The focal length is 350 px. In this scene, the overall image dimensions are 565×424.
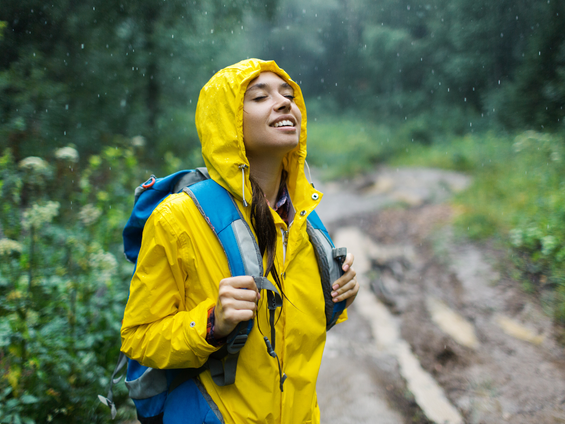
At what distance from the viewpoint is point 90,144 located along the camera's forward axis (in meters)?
7.63

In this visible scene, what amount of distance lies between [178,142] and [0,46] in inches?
212

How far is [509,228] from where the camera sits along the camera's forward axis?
521 centimetres

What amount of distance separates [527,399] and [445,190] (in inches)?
255

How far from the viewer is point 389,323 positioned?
4.39m

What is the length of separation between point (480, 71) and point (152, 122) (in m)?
15.6

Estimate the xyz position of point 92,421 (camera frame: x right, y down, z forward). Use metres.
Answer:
(-1.33, 1.48, 2.49)

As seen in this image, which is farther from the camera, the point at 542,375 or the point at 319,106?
the point at 319,106

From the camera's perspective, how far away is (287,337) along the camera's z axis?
1.40 metres

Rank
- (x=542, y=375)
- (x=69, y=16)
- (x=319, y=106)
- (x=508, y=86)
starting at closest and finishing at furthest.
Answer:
(x=542, y=375) → (x=69, y=16) → (x=508, y=86) → (x=319, y=106)

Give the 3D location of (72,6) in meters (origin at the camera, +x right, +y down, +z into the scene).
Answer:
(-4.11, -4.04, 6.97)

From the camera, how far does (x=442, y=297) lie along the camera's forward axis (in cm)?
463

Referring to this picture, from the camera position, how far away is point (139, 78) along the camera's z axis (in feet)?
29.9

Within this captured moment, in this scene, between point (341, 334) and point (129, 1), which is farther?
point (129, 1)

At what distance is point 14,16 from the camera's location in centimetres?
572

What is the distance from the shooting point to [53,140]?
6.34m

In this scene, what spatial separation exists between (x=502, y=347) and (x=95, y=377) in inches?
148

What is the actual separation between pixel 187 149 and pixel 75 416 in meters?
8.92

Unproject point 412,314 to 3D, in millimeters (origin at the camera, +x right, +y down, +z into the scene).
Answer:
(1665, 1317, 4449)

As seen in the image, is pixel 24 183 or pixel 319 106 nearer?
pixel 24 183

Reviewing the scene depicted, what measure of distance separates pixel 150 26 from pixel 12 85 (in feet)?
14.4

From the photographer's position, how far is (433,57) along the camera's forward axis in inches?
783

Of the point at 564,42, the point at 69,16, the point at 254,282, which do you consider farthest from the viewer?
the point at 564,42
